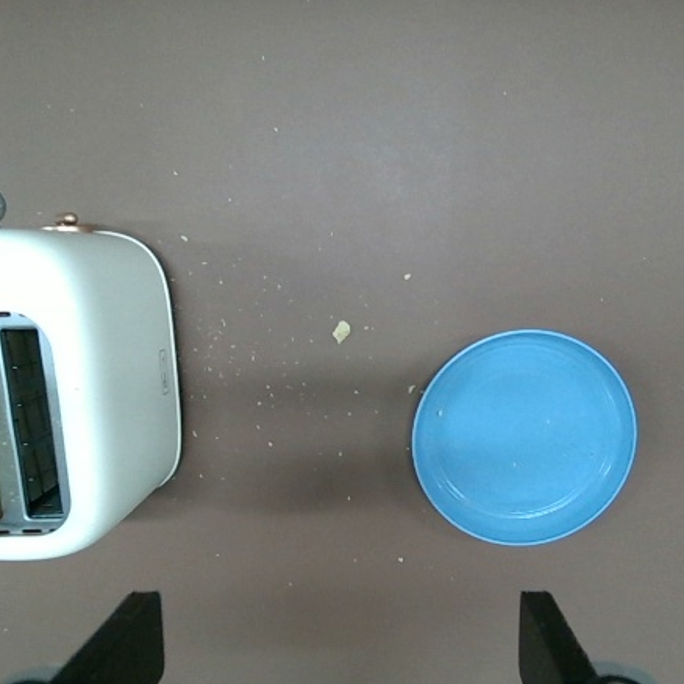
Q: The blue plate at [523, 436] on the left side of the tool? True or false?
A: False.
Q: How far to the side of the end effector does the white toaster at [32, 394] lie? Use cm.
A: 23.1 centimetres to the left.
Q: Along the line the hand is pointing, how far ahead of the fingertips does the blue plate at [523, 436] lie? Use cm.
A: 38.8 centimetres.
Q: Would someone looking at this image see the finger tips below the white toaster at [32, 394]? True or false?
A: True.
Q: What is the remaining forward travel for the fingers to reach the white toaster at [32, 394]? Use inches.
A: 9.9 inches.
